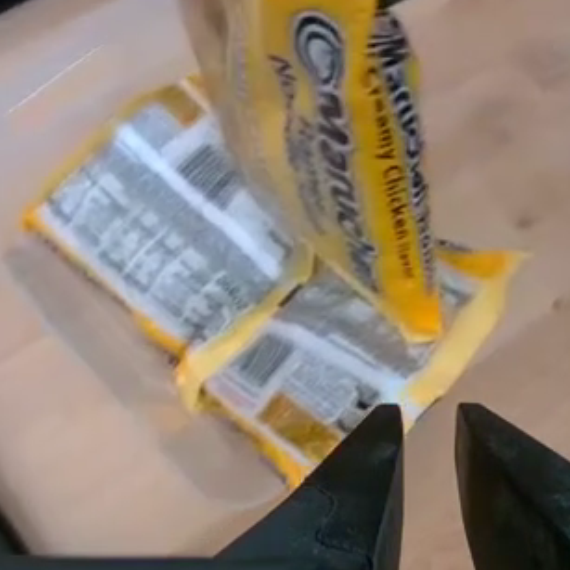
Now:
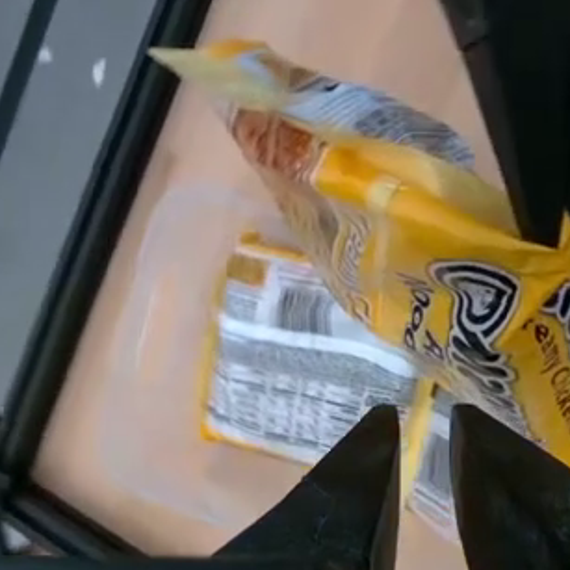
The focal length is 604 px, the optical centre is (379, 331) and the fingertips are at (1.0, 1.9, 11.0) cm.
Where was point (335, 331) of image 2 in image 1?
[229, 210]
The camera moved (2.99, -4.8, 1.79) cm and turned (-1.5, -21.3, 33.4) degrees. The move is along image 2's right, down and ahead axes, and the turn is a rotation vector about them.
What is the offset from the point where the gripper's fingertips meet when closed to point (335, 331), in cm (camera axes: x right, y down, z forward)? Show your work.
In image 1: (229, 210)
Lens distortion: small
Corrected for the turn = (229, 210) rotated by (1.5, 21.3, -33.4) degrees = (400, 236)
Disparity in y = 236 − 331 = -95 px
Pixels from centre = 236 − 331 = -95 px
Depth = (focal length × move down − pixels from centre × move ahead) ÷ disparity = (604 × (-4.8) − (-95) × 1.79) ÷ (-95) = (-2899.2 − (-170.05)) ÷ (-95) = -2729.15 ÷ (-95) = 28.7 cm
Right of the camera = (x − centre x) × depth ÷ focal length = (335 − 379) × 28.7 ÷ 604 = -2.1 cm
Down from the camera = (y − centre y) × depth ÷ focal length = (331 − 331) × 28.7 ÷ 604 = 0.0 cm
From the fingertips = (right, down, depth) − fingertips = (-2.1, 0.0, 28.7) − (1.0, 1.9, 11.0) = (-3.1, -1.9, 17.7) cm
Between the fingers? no
